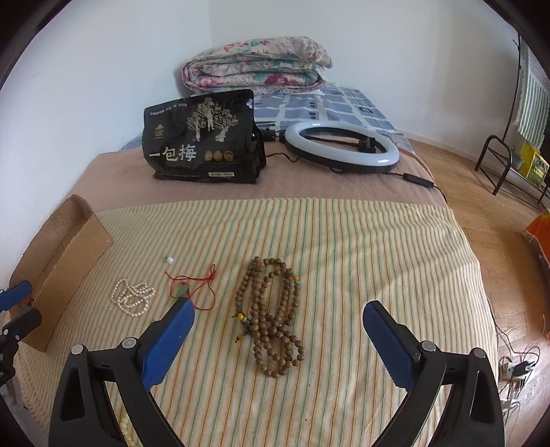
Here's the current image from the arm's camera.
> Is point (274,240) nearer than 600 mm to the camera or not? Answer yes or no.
yes
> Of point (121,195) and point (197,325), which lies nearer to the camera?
point (197,325)
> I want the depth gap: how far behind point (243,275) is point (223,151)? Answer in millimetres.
83 mm
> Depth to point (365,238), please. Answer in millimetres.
246 mm
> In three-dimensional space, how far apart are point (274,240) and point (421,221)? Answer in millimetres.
223 mm
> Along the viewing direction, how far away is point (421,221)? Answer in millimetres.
263 mm
